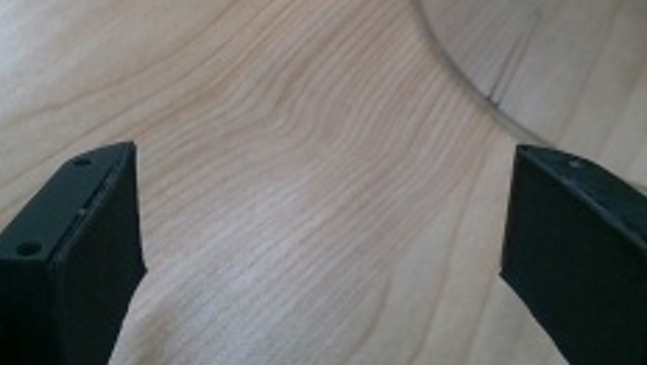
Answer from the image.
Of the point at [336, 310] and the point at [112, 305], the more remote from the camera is the point at [336, 310].
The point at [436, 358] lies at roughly 125 mm from the camera.
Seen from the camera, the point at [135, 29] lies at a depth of 163 mm.
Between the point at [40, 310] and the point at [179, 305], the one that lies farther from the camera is the point at [179, 305].
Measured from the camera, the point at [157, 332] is 121 mm away.
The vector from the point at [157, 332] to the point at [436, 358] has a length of 56 mm.
